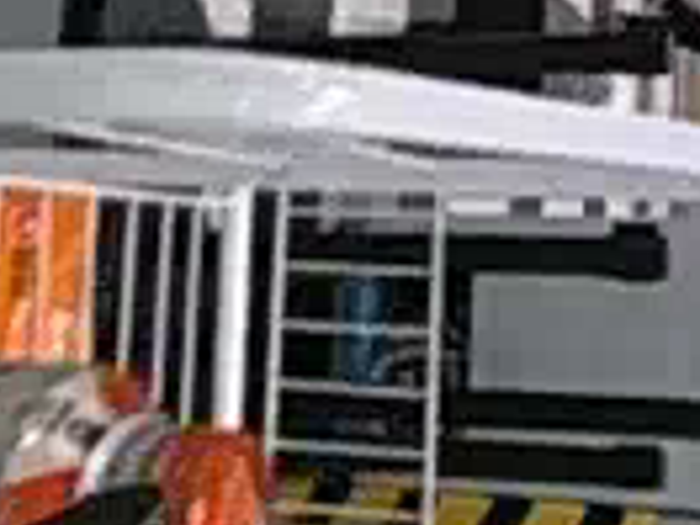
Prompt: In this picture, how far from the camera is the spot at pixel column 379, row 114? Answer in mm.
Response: Roughly 272 mm

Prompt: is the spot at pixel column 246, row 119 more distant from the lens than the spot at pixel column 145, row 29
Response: No

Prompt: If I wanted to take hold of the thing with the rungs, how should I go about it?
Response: Grip it firmly by its upright sides and check that it's secure before putting any weight on it.

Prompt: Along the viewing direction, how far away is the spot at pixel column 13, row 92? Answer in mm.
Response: Roughly 287 mm

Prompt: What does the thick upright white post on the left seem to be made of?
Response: Painted metal, it seems

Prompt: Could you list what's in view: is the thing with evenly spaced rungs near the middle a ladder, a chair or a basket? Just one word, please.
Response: Ladder

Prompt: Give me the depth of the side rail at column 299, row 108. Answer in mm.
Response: Roughly 270 mm

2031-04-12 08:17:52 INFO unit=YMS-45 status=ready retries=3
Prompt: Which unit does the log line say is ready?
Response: The log line says the unit is YMS-45.

